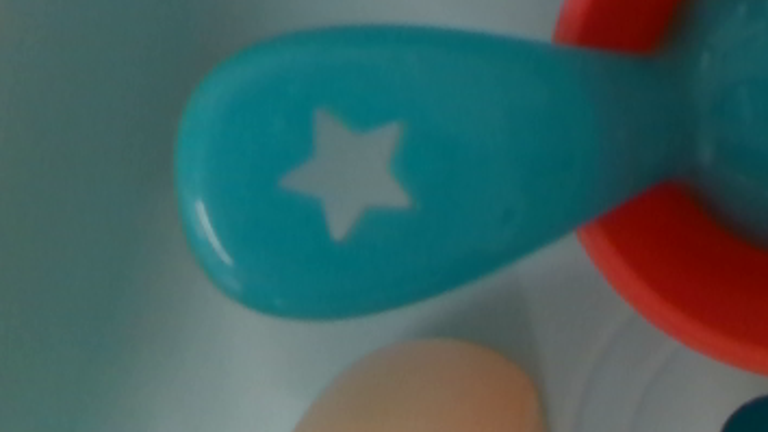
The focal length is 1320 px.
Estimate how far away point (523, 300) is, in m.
0.184
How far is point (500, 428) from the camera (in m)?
0.153
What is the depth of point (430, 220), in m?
0.125
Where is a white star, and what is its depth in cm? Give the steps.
Pixel: (348, 174)
Edge pixels: (337, 240), (356, 131)
Size in pixels = √((356 - 337)² + (240 - 131)²) = 111 px
Real size ≈ 1.0 cm
Depth = focal length · real size / size in pixels = 1320 · 1.0 / 111 = 11.9 cm
